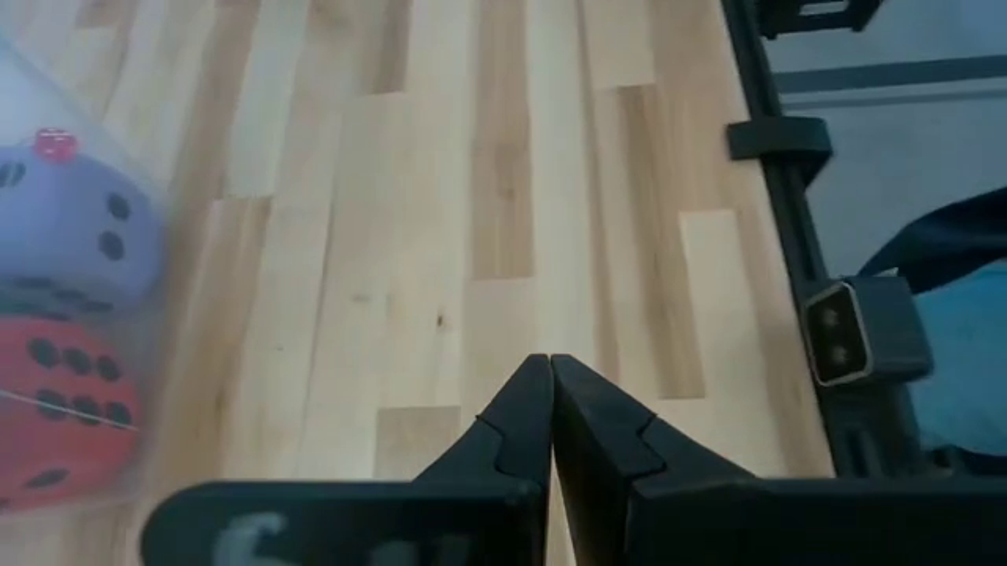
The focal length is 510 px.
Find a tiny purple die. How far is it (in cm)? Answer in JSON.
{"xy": [82, 235], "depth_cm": 27.3}
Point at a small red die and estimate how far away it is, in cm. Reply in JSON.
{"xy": [57, 147], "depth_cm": 26.6}
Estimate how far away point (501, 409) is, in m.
0.077
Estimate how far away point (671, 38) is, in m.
0.357
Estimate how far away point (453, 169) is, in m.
0.337
